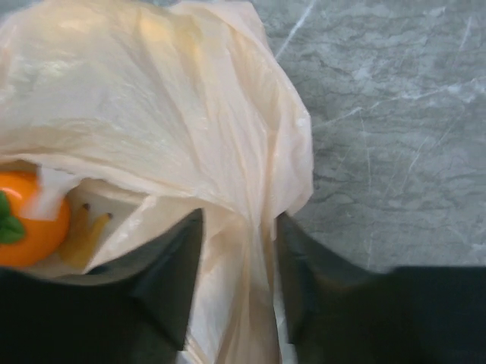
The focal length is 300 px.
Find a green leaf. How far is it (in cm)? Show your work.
Position in the image: (12, 230)
Edge pixels: (12, 216), (12, 243)
Apparent span = 243 - 216 = 27 px
Real span ≈ 2.1 cm
Distance from the camera = focal length * real span / apparent span = 300 * 2.1 / 27 = 23.3 cm
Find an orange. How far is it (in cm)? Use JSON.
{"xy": [29, 240], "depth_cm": 22.7}
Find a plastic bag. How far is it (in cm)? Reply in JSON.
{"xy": [169, 105], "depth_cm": 20.9}
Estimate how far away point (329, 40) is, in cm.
25.1
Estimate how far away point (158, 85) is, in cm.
20.9
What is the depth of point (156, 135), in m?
0.21
